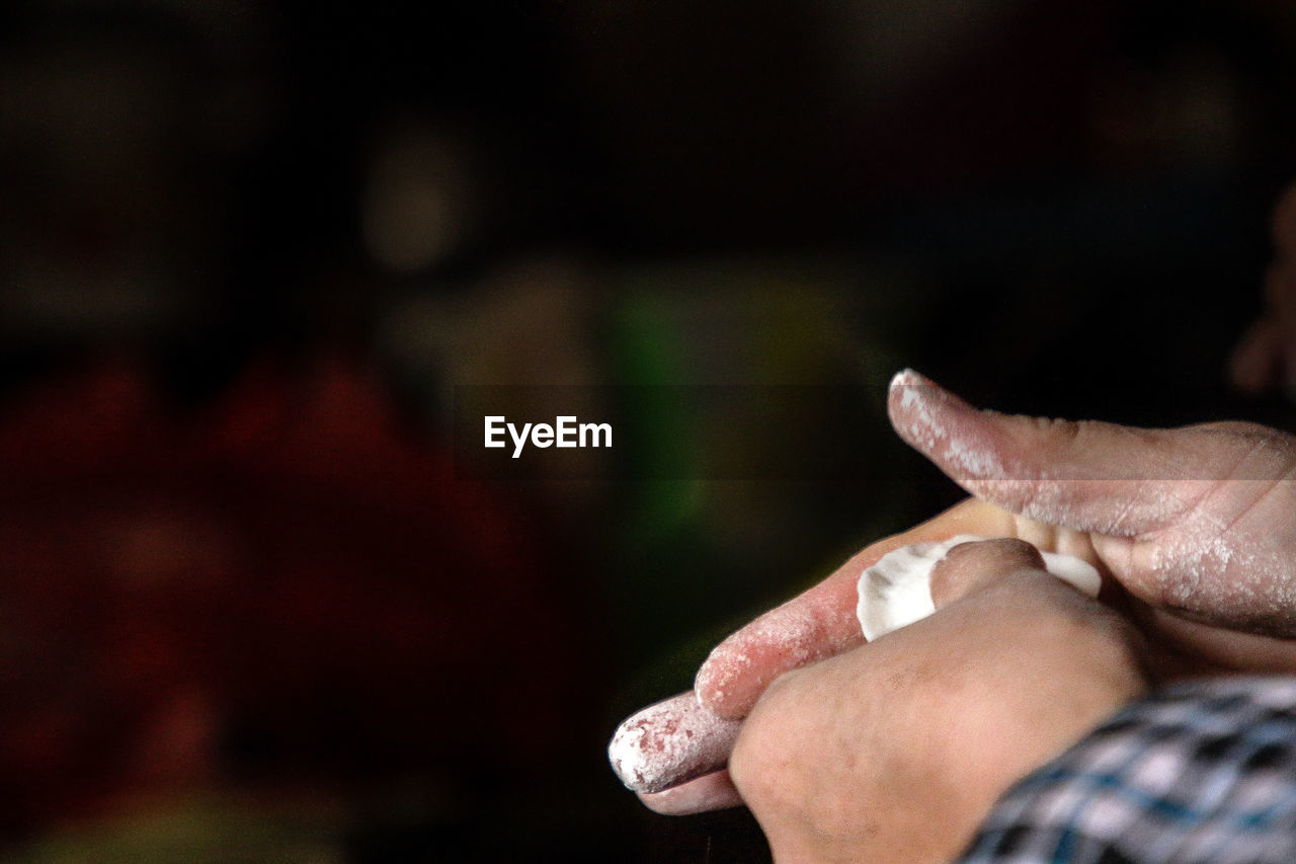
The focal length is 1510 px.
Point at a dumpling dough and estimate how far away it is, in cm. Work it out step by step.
Location: (912, 583)
Endpoints: (861, 595), (1088, 563)
Size in the image = √((1088 − 861)² + (595 − 563)²) = 229 px
Real size ≈ 5.5 cm
Depth = focal length × real size ÷ size in the image = 1510 × 5.5 ÷ 229 = 36.3 cm
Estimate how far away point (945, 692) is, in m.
0.301
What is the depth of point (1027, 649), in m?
0.296
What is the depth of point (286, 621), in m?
0.386
